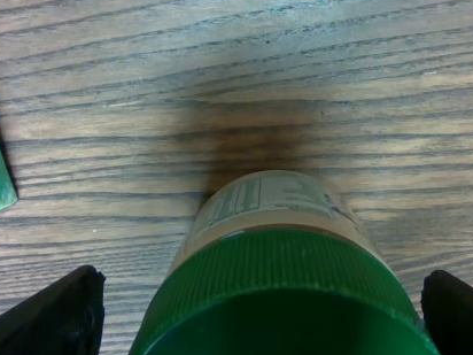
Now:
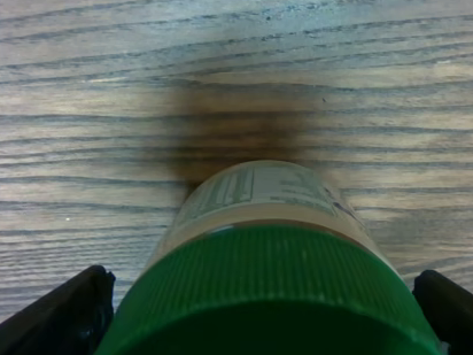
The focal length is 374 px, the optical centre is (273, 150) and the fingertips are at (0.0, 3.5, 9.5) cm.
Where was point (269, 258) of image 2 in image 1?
[274, 256]
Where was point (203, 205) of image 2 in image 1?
[217, 213]
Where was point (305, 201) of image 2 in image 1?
[306, 207]
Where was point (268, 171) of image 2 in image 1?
[273, 181]
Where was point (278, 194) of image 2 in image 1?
[282, 202]
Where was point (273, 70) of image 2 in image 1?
[274, 88]
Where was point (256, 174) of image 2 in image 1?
[263, 183]
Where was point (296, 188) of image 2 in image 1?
[298, 196]
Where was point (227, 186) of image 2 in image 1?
[238, 196]
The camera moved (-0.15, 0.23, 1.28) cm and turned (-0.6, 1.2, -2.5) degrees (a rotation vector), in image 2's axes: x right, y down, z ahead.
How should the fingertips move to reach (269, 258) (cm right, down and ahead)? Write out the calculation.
In image 1: (274, 256)
Lens distortion: small
Without the rotation = (274, 256) rotated by (0.6, -1.2, 2.5) degrees = (262, 252)
Parallax in x = 262 - 269 = -7 px, too small to triangulate
Estimated depth ≈ 6.4 cm
Right of the camera = (x - centre x) · depth / focal length = (269 - 273) · 6.4 / 374 = -0.1 cm
Down from the camera = (y - centre y) · depth / focal length = (258 - 150) · 6.4 / 374 = 1.8 cm
Offset = (right, down, depth) - fingertips = (-0.1, 1.8, 6.4) - (0.0, 3.5, 9.5) = (-0.1, -1.7, -3.1) cm
Would the fingertips close on that exact spot? no
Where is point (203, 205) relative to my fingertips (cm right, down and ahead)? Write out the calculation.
In image 1: (217, 213)
Lens distortion: small
Without the rotation = (217, 213) rotated by (0.6, -1.2, 2.5) degrees = (206, 207)
Parallax in x = 206 - 203 = 3 px, too small to triangulate
Estimated depth ≈ 9.4 cm
Right of the camera = (x - centre x) · depth / focal length = (203 - 273) · 9.4 / 374 = -1.8 cm
Down from the camera = (y - centre y) · depth / focal length = (205 - 150) · 9.4 / 374 = 1.4 cm
Offset = (right, down, depth) - fingertips = (-1.8, 1.4, 9.4) - (0.0, 3.5, 9.5) = (-1.8, -2.1, -0.1) cm
Would the fingertips close on that exact spot? no
